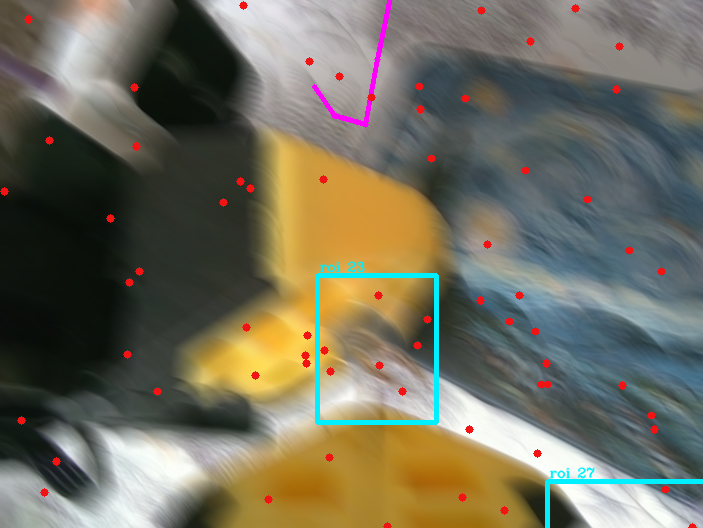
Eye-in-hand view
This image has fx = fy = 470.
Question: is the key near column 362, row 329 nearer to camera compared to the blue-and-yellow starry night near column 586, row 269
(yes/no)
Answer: yes

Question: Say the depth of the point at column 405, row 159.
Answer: 20.0 cm

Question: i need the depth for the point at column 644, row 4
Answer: 23.4 cm

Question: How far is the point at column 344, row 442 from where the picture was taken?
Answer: 7.8 cm

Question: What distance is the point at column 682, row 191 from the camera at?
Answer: 15.3 cm

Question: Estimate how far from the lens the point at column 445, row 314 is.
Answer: 18.5 cm

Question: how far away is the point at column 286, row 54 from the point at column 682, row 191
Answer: 27.3 cm

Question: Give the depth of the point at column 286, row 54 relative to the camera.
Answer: 33.5 cm

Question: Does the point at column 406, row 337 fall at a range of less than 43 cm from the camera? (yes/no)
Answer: yes

